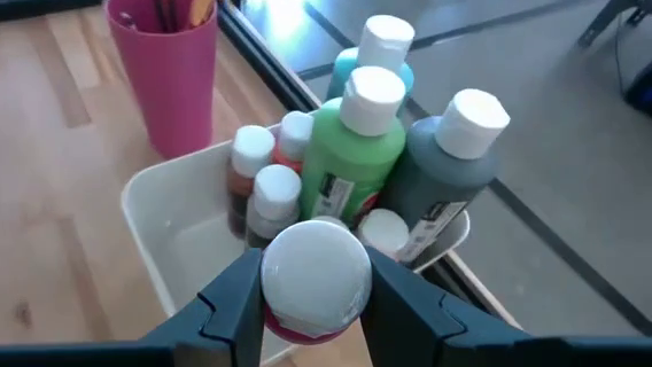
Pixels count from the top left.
1. After exchanging the positions of the magenta cup and the white cap at (474, 120), would the camera see the white cap at (474, 120) as the nearer of the two?
no
2. Reading the photo row by row from the bottom, which of the white cap at (474, 120) or the magenta cup would you reach first?
the white cap
3. If some code reports x(the magenta cup) > x(the white cap at (474, 120)) for this photo, which way across the image, right or left, does its x-axis run?
left
4. If a lamp at the camera lit two equally pale objects, which would get more light, the magenta cup or the white cap at (474, 120)?
the white cap
5. Would the right arm have the shorter reach to the magenta cup, if arms stood at the photo's left and right edges?
no
6. Scanning upward from the bottom edge of the image, which of the magenta cup or the white cap at (474, 120) do you hit last?
the magenta cup
